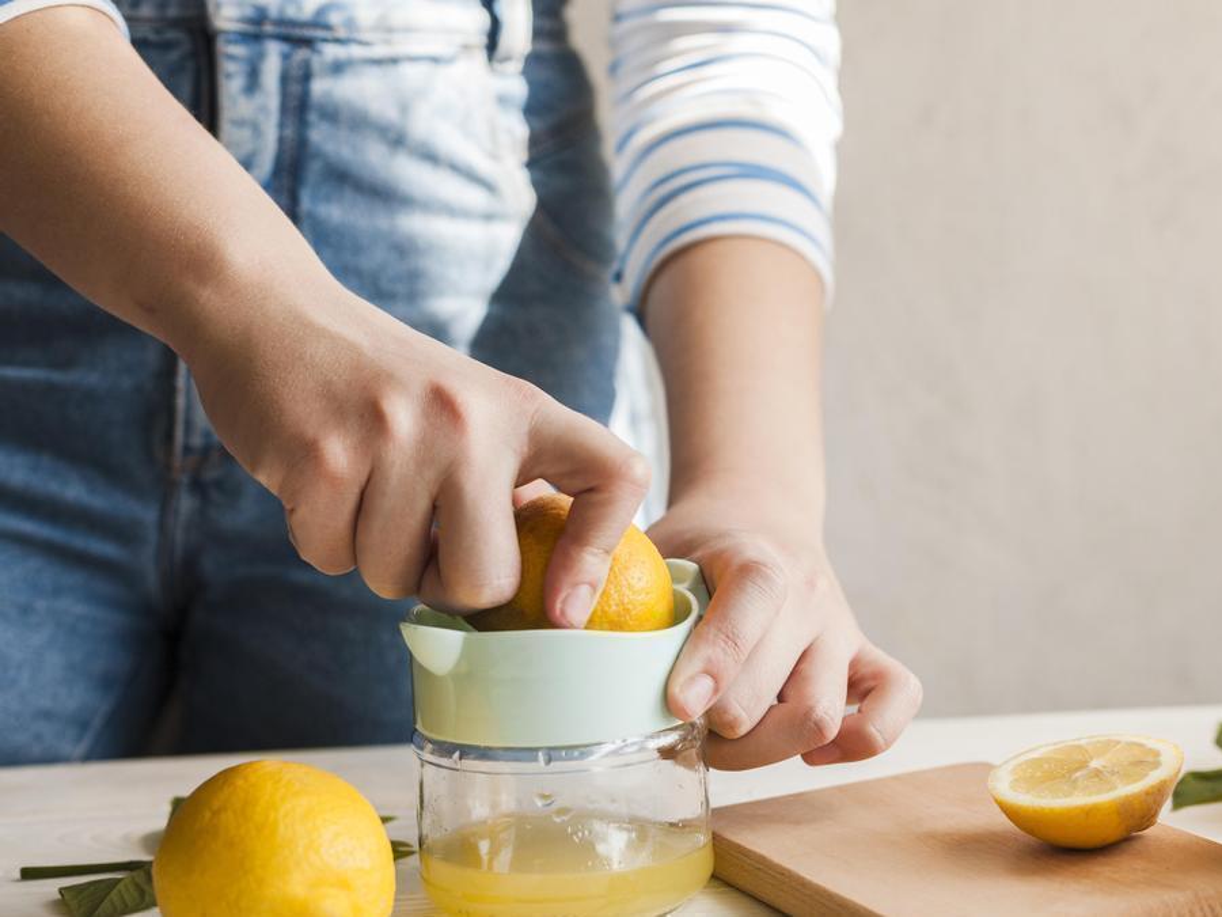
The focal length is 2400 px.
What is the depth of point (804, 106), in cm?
111.5
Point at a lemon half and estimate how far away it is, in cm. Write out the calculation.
Position in the image: (1086, 788)
Opposite edges: (995, 802), (1180, 772)
Apparent span = √((1180 − 995)² + (802 − 772)²) = 187 px
Actual span ≈ 6.3 cm
Distance from the camera = focal length × actual span ÷ apparent span = 2400 × 6.3 ÷ 187 = 80.9 cm
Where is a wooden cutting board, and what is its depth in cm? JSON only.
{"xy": [968, 857], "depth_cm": 80.6}
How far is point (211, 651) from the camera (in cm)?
106.9
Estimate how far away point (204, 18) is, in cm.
102.0
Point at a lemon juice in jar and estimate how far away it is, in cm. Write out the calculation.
Position in the image: (564, 866)
Opposite edges: (421, 868), (710, 861)
Apparent span = √((710 − 421)² + (868 − 861)²) = 289 px
Actual span ≈ 9.1 cm
Distance from the camera = focal length × actual span ÷ apparent span = 2400 × 9.1 ÷ 289 = 75.6 cm
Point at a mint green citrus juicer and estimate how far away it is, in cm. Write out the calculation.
Position in the image: (547, 678)
Opposite edges: (414, 694), (678, 655)
Apparent span = √((678 − 414)² + (694 − 655)²) = 267 px
Actual span ≈ 8.2 cm
Distance from the camera = focal length × actual span ÷ apparent span = 2400 × 8.2 ÷ 267 = 73.7 cm
